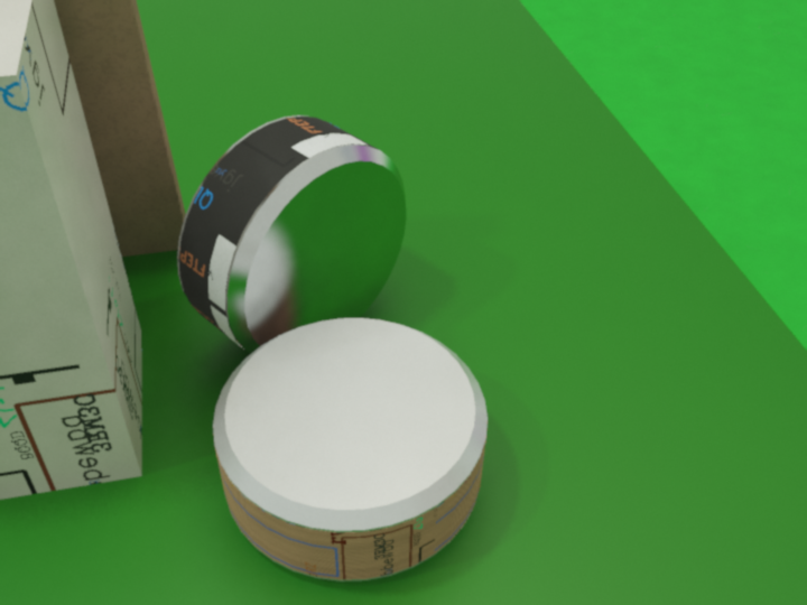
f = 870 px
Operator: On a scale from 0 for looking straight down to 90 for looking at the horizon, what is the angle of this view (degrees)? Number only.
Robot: 47
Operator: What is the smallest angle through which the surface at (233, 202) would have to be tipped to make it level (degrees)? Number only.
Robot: 41
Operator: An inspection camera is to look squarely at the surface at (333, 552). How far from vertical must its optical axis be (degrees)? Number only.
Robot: 90
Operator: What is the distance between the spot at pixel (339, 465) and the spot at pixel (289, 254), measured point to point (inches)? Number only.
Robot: 2.9
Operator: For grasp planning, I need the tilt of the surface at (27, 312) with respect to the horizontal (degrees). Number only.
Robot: 90
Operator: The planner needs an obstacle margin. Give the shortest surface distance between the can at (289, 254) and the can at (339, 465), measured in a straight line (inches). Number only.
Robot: 0.2
